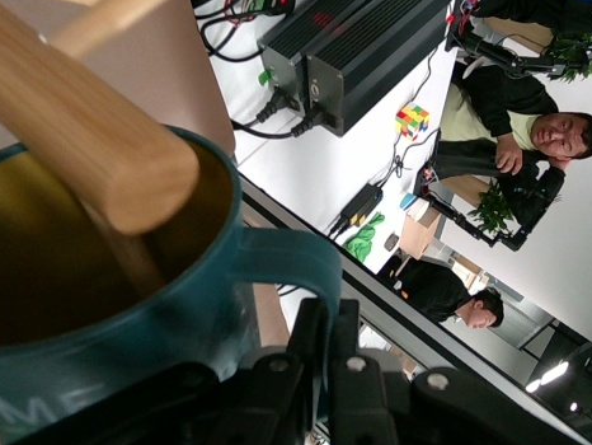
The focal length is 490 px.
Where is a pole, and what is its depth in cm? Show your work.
Position in the image: (65, 120)
Endpoints: (23, 143), (82, 65)
Span in pixels = sqrt((82 - 23)^2 + (143 - 65)^2) = 98 px
True span: about 2.3 cm
Distance from the camera = focal length * true span / span in pixels = 490 * 2.3 / 98 = 11.5 cm
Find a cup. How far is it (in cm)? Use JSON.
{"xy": [141, 345], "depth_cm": 10.4}
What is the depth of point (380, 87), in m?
0.657
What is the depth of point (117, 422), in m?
0.097
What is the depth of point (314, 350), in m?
0.133
